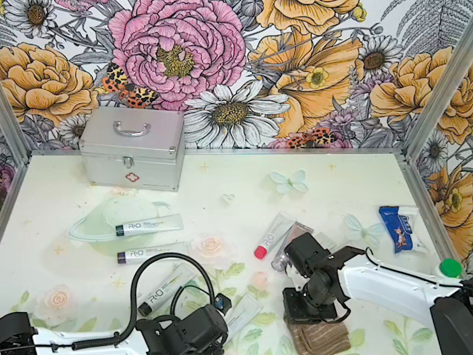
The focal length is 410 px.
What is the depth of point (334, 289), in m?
0.675
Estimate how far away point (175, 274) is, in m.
0.967
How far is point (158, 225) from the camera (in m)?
1.052
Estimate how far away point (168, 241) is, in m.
1.037
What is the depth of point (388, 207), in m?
1.067
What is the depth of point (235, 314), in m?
0.900
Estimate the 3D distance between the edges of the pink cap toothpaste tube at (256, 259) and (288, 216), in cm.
15.9
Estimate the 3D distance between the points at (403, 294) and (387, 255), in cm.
51.3
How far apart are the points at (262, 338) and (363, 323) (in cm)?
22.6
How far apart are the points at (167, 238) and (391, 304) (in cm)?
59.4
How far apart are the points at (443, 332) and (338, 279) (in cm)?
19.0
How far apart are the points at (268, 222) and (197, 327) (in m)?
0.481
